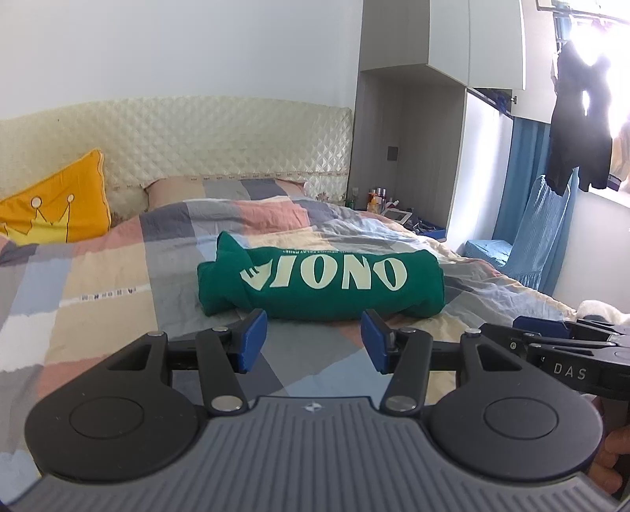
Point to the quilted headboard, then give the depth in metres. Answer "NOT_FOUND" if you can't see it. -> (221, 134), 1.21 metres
Where in the image do you see the patchwork bedspread, and how far from the camera (in metres)? Answer "NOT_FOUND" if you can't see it. -> (118, 275), 0.64 metres
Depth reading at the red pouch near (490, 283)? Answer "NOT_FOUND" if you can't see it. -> NOT_FOUND
How far into the scene is pixel (362, 165), counting from the camera? -> around 1.68 metres
What is the depth value of pixel (400, 217)? -> around 1.62 metres
